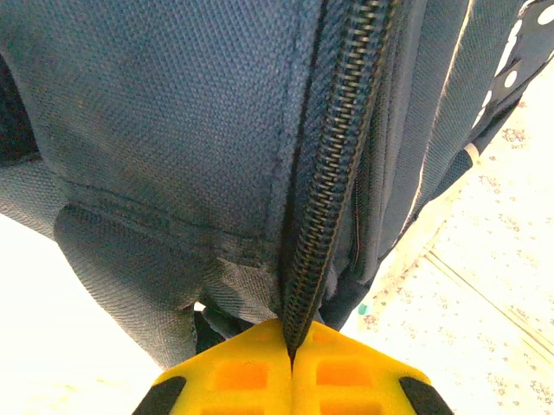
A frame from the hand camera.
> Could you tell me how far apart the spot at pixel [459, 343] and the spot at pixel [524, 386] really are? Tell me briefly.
About 13.8 centimeters apart.
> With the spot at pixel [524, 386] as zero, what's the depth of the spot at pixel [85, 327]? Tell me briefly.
That's about -44.1 centimeters.
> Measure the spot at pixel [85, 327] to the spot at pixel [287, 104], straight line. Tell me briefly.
I'd say 28.5 centimeters.
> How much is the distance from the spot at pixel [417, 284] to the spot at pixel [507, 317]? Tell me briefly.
20.8 centimeters or so.
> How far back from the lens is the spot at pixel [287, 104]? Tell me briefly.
The depth is 5.6 centimeters.
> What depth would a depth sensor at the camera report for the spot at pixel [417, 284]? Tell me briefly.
86.1 centimeters or so.
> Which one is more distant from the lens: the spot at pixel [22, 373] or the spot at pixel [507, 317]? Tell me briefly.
The spot at pixel [507, 317] sits farther back.
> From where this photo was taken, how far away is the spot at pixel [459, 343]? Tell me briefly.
Around 76.9 centimeters.
